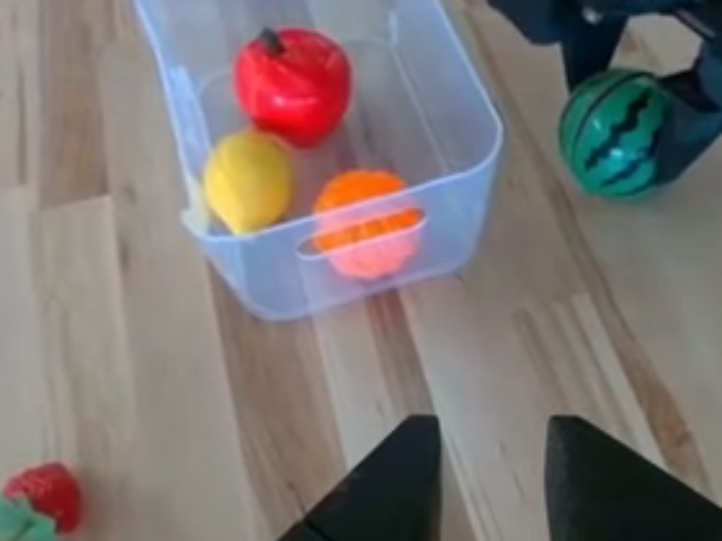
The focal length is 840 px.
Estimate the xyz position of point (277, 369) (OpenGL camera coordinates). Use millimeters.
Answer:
(-38, -47, -394)

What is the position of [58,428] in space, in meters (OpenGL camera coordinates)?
(-0.138, -0.073, -0.392)

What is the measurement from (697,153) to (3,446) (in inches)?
13.78

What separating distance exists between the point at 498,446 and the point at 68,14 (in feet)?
1.280

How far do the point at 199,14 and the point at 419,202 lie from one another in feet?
0.692

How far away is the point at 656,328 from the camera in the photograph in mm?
381

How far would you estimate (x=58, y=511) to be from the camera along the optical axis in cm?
34.8

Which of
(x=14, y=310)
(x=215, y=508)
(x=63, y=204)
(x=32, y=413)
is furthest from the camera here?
(x=63, y=204)

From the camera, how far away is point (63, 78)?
1.699 ft

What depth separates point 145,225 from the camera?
0.450 metres

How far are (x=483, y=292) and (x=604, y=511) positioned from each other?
0.327 m

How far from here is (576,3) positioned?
33.6 centimetres

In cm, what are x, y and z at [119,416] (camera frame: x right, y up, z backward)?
(-11.0, -6.7, -39.1)

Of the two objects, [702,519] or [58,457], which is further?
[58,457]

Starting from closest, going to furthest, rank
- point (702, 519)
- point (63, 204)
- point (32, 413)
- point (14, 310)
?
point (702, 519) < point (32, 413) < point (14, 310) < point (63, 204)

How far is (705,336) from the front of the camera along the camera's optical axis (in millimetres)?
376

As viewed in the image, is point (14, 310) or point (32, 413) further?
point (14, 310)

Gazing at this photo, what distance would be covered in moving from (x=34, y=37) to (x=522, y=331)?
1.179 ft

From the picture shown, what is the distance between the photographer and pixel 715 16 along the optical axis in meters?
0.324

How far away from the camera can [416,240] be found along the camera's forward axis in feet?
1.228

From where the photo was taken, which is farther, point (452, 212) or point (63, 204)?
point (63, 204)

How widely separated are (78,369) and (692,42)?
0.378 m

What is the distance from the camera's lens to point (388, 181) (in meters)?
0.393
